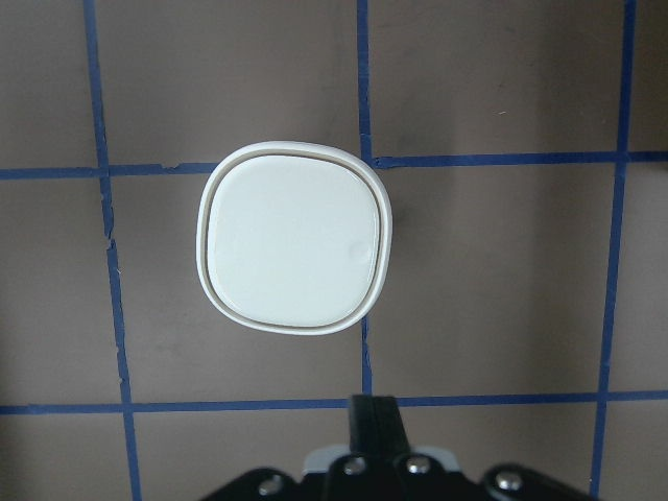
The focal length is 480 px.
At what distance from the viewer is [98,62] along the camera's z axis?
428 millimetres

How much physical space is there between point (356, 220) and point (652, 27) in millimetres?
338

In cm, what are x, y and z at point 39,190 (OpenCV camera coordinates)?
(-28.0, -5.3, 44.7)

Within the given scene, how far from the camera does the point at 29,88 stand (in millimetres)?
429

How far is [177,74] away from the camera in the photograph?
431 mm

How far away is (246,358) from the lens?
48.0 cm

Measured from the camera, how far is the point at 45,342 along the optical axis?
0.476m

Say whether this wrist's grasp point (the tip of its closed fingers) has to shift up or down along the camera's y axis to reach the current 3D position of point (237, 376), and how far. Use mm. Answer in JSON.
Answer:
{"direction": "down", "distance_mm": 69}

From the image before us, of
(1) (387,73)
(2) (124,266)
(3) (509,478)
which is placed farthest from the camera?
(2) (124,266)

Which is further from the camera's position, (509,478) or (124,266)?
(124,266)

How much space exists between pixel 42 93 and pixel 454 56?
370 mm

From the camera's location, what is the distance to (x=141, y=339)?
47.6cm

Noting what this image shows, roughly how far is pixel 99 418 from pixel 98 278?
148 millimetres

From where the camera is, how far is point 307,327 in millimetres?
330

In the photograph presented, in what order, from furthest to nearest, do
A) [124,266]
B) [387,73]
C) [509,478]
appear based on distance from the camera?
1. [124,266]
2. [387,73]
3. [509,478]

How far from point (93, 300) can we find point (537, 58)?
0.471 metres

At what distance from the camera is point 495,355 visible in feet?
1.573

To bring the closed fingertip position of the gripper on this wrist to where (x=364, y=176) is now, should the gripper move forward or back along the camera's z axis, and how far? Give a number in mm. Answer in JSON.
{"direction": "forward", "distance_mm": 155}

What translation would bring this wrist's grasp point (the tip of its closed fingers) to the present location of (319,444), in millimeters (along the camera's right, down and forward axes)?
(-32, 143, 337)

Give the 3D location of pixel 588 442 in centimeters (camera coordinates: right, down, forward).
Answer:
(25.6, 20.1, 49.6)

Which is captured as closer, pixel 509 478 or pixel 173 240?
pixel 509 478

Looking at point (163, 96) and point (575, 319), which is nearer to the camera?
point (163, 96)

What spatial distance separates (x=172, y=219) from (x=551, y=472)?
463 mm

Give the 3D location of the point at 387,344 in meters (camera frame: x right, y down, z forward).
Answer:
(0.047, 0.097, 0.477)

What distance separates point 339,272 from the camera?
0.323 m

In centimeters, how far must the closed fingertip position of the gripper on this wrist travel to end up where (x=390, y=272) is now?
30.9

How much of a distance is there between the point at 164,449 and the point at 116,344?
0.397ft
